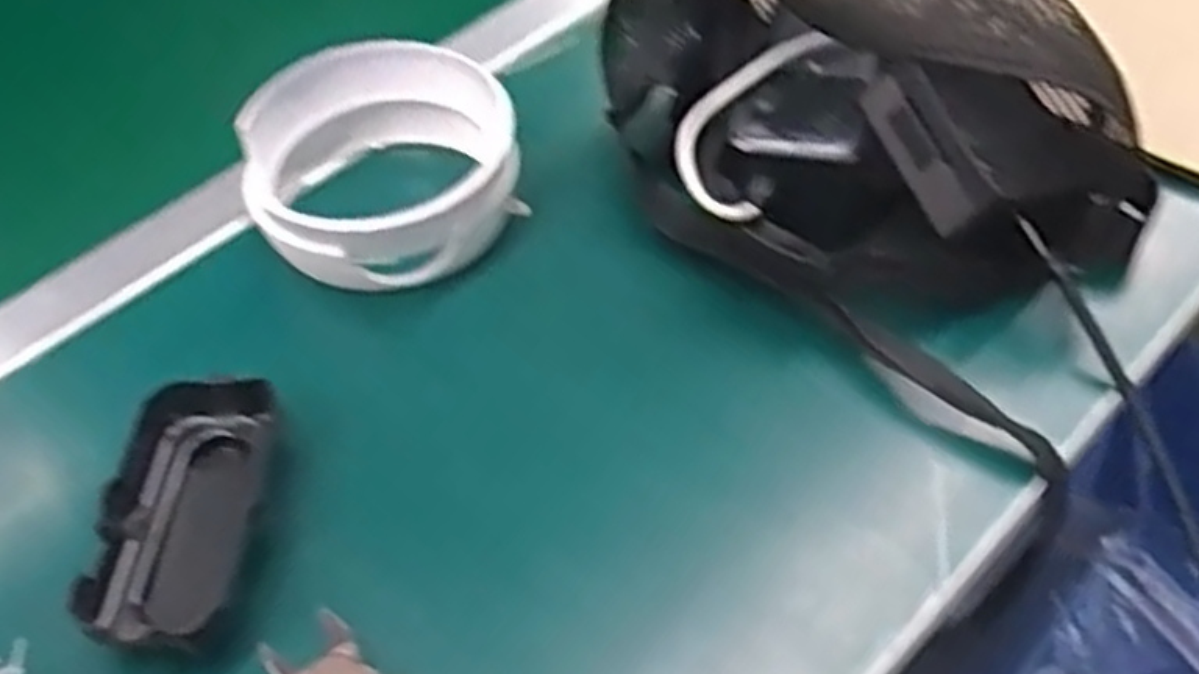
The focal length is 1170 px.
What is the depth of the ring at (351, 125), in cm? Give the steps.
Endpoints: (242, 165), (521, 165)
Physical size ≈ 12.3 cm
Apparent size = 521 - 242 = 279 px
Distance from the camera = focal length * physical size / apparent size = 1170 * 12.3 / 279 = 51.6 cm
